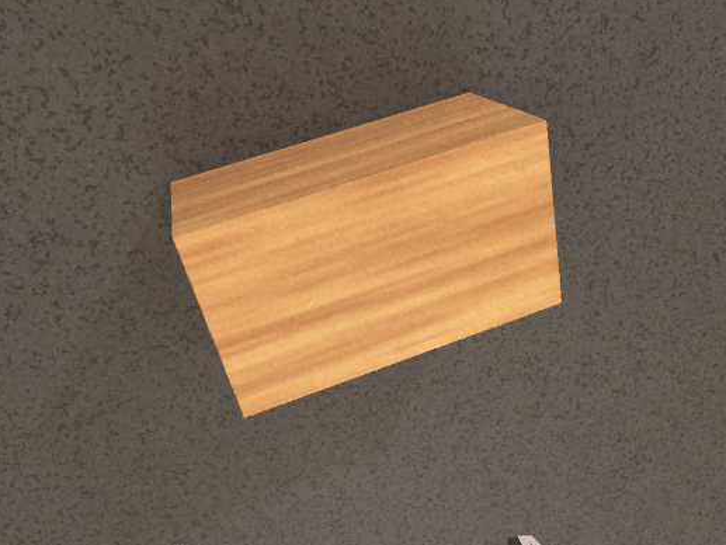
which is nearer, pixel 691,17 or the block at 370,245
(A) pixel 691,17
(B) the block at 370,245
B
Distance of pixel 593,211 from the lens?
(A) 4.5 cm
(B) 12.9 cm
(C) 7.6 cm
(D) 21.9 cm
D
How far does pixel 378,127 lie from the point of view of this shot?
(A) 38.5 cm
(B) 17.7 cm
B
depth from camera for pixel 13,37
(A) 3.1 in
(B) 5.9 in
B
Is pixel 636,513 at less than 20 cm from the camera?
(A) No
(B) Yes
A
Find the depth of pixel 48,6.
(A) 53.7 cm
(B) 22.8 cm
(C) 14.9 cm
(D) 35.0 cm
C
